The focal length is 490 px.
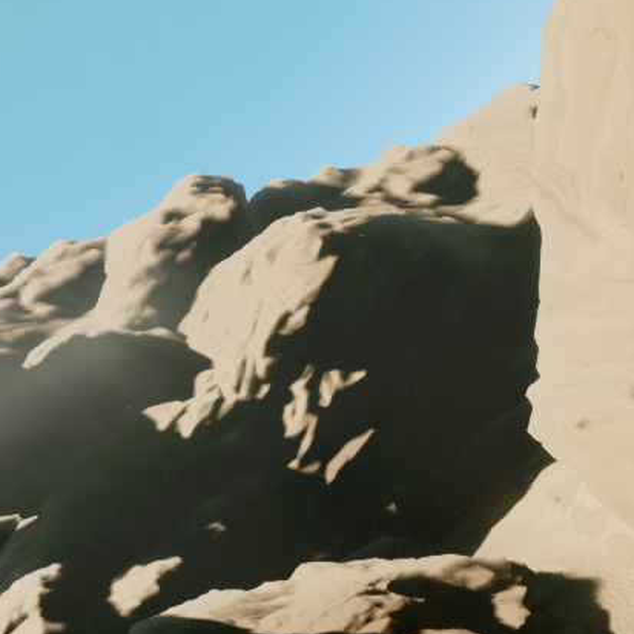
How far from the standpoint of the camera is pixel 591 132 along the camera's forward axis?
77.7 feet

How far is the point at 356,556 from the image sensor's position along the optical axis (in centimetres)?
5440

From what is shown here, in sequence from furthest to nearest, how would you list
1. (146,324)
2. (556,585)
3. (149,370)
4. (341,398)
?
(146,324), (149,370), (341,398), (556,585)

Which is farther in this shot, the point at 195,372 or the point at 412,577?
the point at 195,372

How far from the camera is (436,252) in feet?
208

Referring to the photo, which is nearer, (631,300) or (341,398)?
(631,300)

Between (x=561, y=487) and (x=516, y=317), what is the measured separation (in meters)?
30.7

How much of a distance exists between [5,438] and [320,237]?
45.1 meters

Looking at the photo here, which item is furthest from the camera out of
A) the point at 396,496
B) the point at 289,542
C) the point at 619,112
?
the point at 396,496

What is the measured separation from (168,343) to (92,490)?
2175cm

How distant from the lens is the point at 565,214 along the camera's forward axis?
2755 centimetres

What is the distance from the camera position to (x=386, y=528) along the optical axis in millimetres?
45201

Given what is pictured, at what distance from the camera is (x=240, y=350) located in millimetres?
55499

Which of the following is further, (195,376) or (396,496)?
(195,376)

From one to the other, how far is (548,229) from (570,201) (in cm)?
189

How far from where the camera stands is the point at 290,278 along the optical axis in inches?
2234

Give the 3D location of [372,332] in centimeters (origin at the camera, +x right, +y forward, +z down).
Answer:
(595, 5601, 183)

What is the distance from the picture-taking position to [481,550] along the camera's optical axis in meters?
42.2

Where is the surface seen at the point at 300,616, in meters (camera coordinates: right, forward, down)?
(-0.69, 18.25, 11.53)

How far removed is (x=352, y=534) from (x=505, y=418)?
23.8 m

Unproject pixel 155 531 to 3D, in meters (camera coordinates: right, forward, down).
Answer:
(-15.61, 44.88, 20.73)

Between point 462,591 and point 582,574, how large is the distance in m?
7.49

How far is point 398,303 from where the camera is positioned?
2385 inches
